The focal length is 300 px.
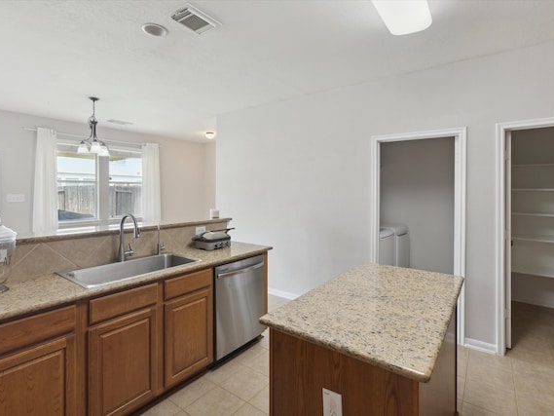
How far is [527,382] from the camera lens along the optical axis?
2185 mm

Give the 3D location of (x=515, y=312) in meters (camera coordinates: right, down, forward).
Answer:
(2.78, 1.21, 3.42)

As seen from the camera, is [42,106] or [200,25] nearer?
[200,25]

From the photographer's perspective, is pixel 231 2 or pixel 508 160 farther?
pixel 508 160

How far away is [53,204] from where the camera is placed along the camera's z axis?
4868 millimetres

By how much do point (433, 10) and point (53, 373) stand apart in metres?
3.06

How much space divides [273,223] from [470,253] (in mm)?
2283

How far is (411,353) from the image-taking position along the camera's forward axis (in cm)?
101

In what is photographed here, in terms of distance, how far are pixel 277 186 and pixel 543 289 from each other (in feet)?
11.5

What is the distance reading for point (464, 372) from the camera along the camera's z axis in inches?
91.8

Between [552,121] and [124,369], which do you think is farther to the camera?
[552,121]

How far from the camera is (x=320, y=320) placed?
128 centimetres

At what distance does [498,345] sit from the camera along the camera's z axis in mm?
2581

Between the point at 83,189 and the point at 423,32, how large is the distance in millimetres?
5628

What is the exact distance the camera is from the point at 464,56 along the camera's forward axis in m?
2.59

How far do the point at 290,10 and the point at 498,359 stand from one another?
320 cm

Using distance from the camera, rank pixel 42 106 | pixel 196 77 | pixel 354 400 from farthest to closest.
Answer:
pixel 42 106, pixel 196 77, pixel 354 400

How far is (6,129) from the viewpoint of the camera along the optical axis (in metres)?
4.51

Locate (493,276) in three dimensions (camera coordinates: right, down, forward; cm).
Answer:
(191, 60, 261)

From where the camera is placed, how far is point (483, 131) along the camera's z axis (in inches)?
102

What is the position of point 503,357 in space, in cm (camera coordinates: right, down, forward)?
(195, 128, 253)

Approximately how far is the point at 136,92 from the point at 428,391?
3.98 meters

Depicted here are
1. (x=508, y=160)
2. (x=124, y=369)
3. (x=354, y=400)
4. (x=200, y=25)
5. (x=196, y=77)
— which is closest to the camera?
(x=354, y=400)
